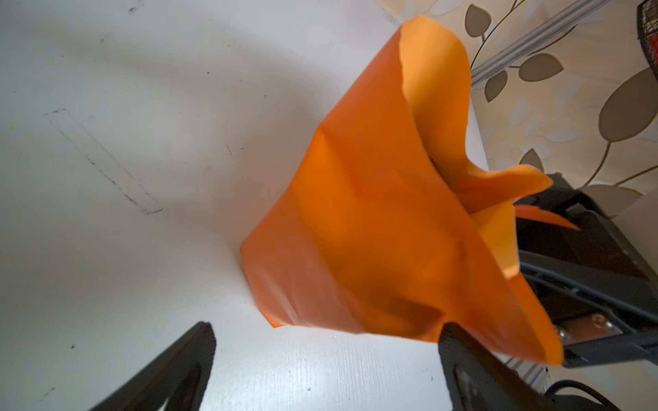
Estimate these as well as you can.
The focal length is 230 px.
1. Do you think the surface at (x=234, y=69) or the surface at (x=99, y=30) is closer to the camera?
the surface at (x=99, y=30)
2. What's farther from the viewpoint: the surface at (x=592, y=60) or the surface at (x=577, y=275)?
the surface at (x=592, y=60)
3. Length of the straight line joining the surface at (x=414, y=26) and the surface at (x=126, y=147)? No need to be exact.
22 centimeters
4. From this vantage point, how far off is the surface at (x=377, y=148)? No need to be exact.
9 centimeters
